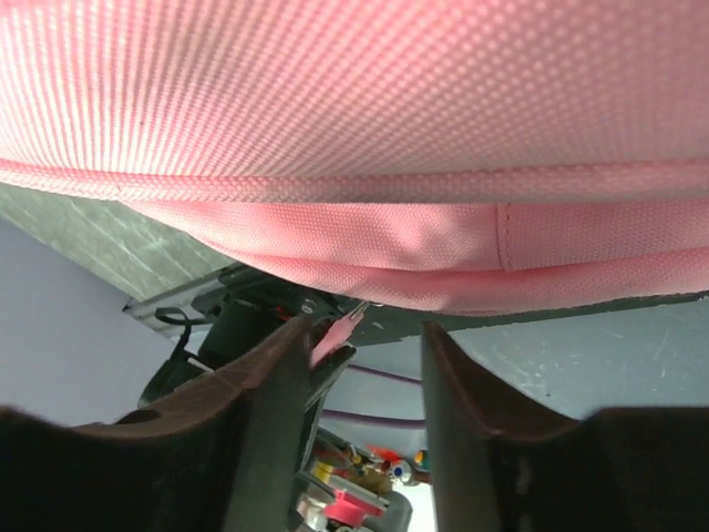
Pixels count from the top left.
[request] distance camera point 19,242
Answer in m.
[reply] 0.604
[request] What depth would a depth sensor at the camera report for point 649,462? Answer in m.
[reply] 0.030
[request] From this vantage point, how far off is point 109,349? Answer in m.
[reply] 0.643
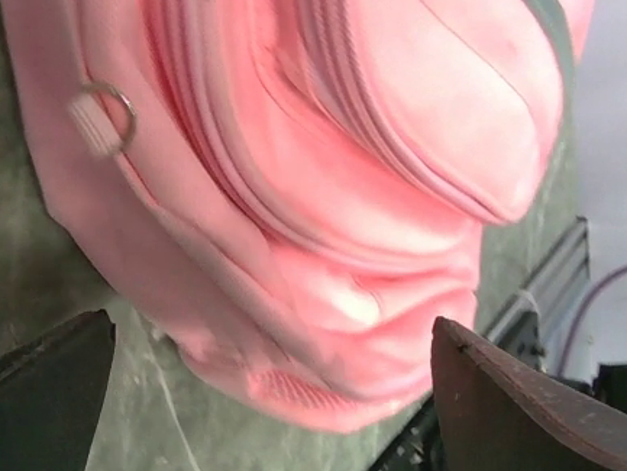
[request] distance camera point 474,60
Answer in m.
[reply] 0.168
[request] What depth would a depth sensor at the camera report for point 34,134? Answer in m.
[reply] 0.161
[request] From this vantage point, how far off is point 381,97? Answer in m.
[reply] 0.148
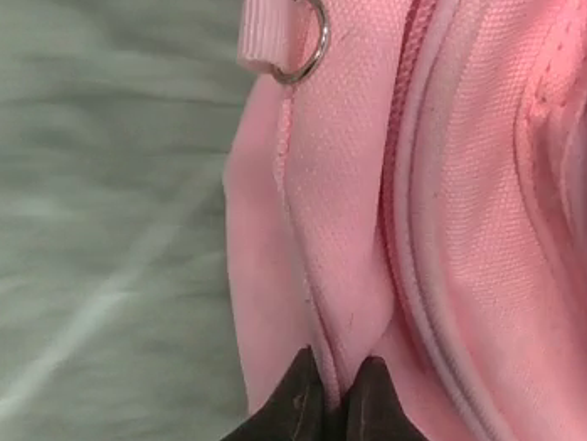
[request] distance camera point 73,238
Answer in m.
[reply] 0.177
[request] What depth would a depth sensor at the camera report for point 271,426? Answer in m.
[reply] 0.099
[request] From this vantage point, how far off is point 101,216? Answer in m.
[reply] 0.178
